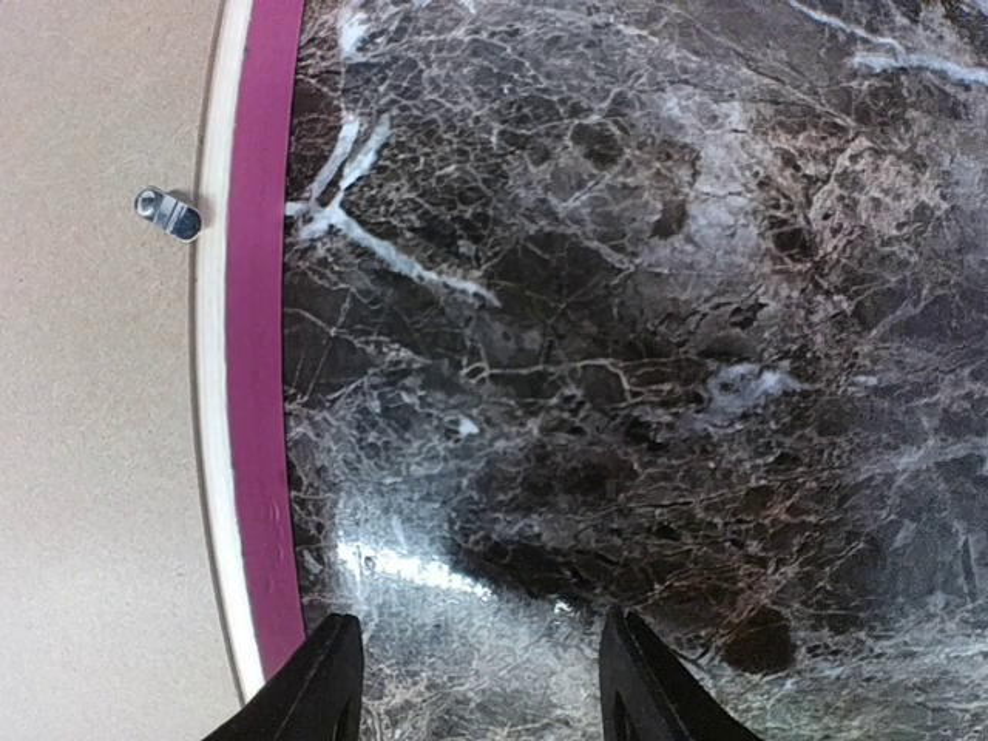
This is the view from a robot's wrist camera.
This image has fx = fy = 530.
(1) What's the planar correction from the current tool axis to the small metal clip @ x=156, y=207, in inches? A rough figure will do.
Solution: left 3 in / up 3 in
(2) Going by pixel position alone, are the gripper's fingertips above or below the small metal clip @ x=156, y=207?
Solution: below
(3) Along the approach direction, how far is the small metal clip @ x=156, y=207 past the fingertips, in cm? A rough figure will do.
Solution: 6 cm
